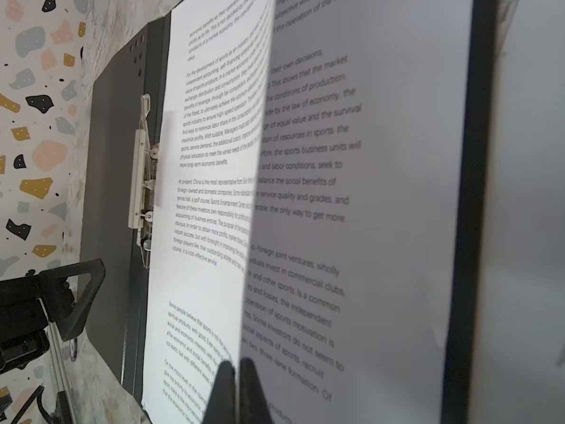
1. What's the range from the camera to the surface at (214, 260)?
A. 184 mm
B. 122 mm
A
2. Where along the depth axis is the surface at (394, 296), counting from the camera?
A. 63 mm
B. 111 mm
B
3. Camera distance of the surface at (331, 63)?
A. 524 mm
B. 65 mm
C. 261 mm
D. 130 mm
D
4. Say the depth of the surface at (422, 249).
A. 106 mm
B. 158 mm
A
